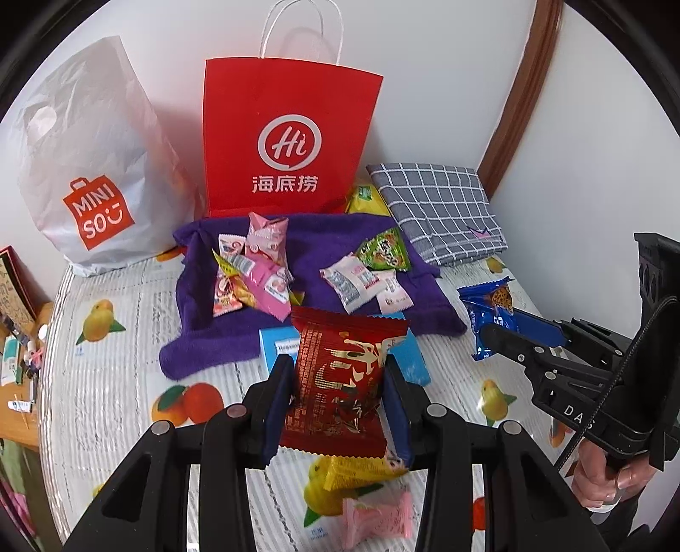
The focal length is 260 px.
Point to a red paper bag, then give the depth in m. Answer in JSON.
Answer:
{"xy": [289, 136], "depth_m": 0.288}

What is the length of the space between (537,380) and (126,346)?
381mm

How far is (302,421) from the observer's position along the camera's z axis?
10.1 centimetres

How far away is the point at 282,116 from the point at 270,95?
3.5 centimetres

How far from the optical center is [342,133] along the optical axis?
30.8cm

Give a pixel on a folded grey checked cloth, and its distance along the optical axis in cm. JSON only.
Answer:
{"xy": [442, 212], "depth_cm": 49.5}

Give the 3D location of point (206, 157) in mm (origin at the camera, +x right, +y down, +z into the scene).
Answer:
(-165, -176, 271)

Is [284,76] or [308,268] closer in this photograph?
[284,76]

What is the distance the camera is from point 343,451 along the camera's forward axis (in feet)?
0.330

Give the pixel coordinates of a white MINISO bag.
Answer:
(94, 170)

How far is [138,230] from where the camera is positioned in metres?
0.263

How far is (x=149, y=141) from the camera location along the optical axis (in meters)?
0.206

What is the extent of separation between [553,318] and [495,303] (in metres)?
0.588

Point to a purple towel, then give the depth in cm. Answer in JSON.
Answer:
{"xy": [315, 242], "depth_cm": 41.1}

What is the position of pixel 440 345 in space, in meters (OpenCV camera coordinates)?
(0.144, 0.070, 0.336)

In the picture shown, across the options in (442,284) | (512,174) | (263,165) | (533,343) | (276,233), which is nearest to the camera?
(533,343)

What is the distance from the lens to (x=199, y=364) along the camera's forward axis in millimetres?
239

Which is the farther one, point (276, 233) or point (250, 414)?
point (276, 233)

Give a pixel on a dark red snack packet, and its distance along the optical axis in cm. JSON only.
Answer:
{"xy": [344, 382], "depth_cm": 10.2}

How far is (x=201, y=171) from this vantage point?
381mm

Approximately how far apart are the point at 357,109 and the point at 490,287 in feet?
0.923

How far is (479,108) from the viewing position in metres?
0.450
